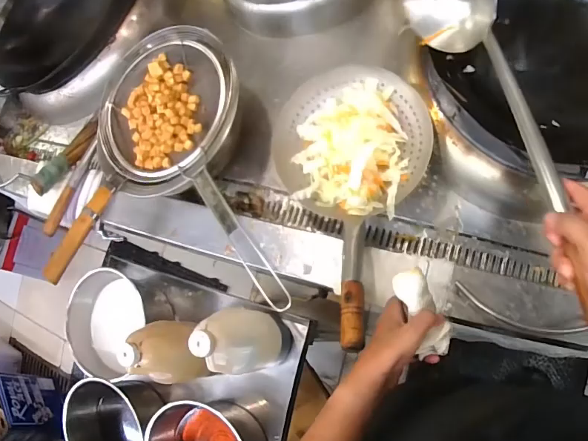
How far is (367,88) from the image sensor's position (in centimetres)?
74.7

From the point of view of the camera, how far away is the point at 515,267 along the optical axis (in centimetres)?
70.8

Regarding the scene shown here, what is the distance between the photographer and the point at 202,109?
0.768 m

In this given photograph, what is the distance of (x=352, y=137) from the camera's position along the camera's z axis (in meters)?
0.726

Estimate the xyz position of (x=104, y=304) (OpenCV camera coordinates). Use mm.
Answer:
(-331, 129, 720)

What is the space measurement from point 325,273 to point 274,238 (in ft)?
0.350

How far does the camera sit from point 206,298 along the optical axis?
81.3cm

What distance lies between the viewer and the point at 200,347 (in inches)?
19.82

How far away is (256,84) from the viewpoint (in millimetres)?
972

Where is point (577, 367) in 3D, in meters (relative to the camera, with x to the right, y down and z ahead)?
(0.882, 0.475, 1.191)

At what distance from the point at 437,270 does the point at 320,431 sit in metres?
0.313

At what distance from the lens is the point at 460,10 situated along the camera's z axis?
561mm

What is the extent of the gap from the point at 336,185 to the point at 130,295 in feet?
1.230

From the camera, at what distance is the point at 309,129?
2.536 ft

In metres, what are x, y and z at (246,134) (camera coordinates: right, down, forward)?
(-0.106, -0.177, 0.948)
